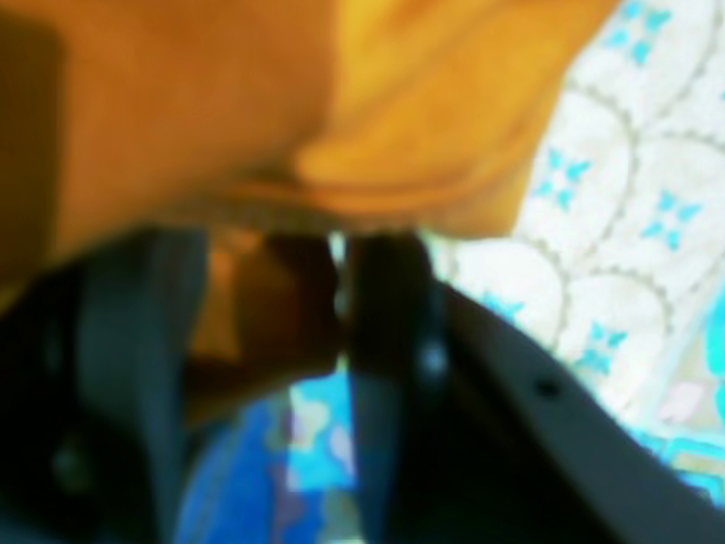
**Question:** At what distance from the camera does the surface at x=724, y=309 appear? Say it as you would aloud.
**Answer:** Nineteen centimetres.

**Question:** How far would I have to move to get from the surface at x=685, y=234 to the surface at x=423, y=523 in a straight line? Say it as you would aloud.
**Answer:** Eleven centimetres.

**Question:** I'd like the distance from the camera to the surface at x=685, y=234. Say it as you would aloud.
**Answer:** Eighteen centimetres.

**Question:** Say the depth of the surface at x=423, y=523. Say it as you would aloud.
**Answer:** Ten centimetres.

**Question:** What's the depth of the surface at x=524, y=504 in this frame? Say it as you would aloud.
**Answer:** Eight centimetres.

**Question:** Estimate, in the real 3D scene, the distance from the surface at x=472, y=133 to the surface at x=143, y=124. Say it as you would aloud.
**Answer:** Five centimetres.

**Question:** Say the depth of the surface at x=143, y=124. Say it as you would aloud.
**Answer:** Nine centimetres.

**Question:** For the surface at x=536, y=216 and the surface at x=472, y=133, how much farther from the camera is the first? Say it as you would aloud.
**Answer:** Four centimetres.

